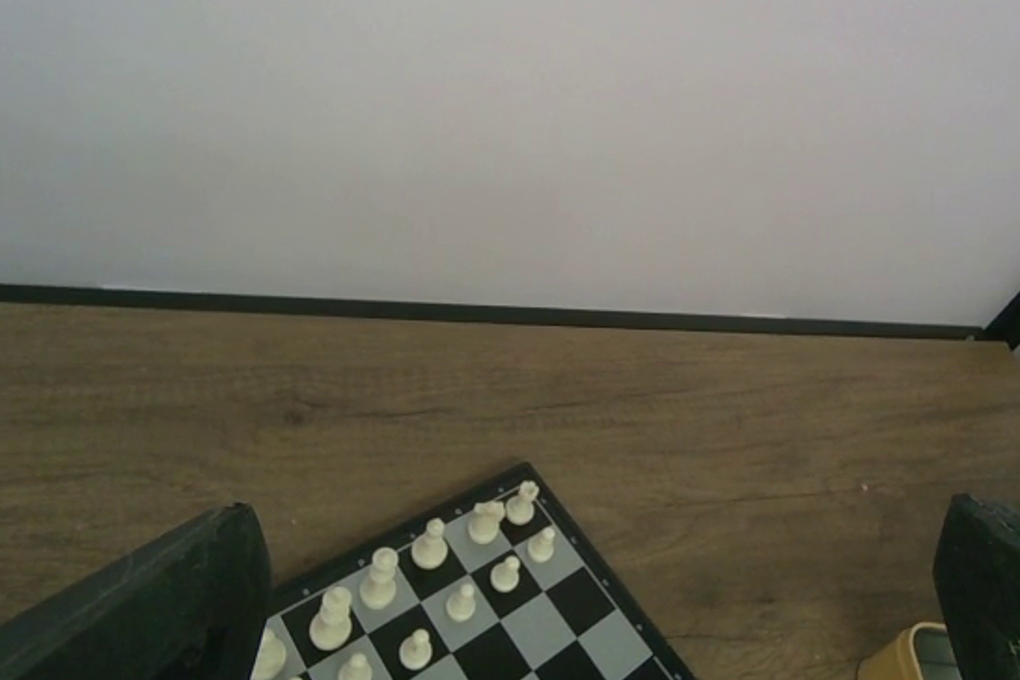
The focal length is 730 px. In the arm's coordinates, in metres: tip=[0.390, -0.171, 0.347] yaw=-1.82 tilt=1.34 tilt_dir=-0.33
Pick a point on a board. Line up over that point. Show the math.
Board: pixel (556, 649)
Going straight down, the gripper lands: below the picture
Gap right in the picture ≈ 0.076 m
Gap up in the picture ≈ 0.132 m
Picture right, in the arm's axes = (cos(yaw), sin(yaw)) = (cos(-1.82), sin(-1.82)) = (-0.247, -0.969)
Picture up, in the arm's axes = (-sin(yaw), cos(yaw)) = (0.969, -0.247)
Move = gap right × picture right + gap up × picture up = 0.076 × (-0.247, -0.969) + 0.132 × (0.969, -0.247) = (0.109, -0.106) m
New position = tip + move = (0.390, -0.171) + (0.109, -0.106) = (0.499, -0.277) m
Distance to move = √(0.109² + (-0.106)²) = 0.152 m
Lined up before the move (within 0.02 m)? 0.152 ≥ 0.02, so no
